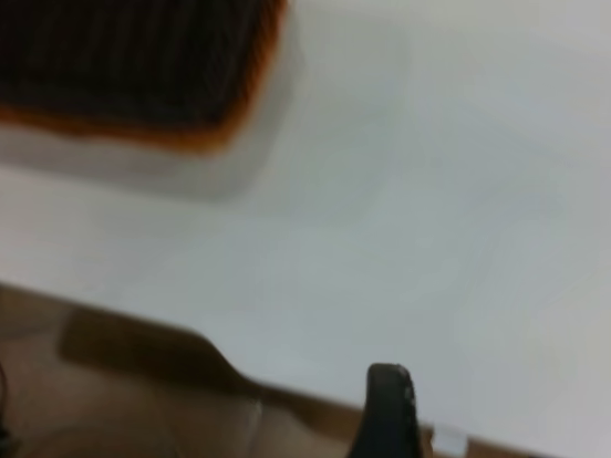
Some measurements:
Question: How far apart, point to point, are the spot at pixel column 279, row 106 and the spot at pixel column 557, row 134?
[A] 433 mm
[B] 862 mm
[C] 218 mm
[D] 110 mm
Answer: C

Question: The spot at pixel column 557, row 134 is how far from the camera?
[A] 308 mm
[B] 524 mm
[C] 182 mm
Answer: B

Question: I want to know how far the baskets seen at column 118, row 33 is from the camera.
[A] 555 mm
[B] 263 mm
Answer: A

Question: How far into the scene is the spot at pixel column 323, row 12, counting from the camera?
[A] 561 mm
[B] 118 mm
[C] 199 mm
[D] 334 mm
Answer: A

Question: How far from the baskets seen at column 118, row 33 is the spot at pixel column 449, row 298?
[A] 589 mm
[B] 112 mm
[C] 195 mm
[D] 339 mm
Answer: D

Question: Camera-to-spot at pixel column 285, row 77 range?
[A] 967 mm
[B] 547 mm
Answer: B

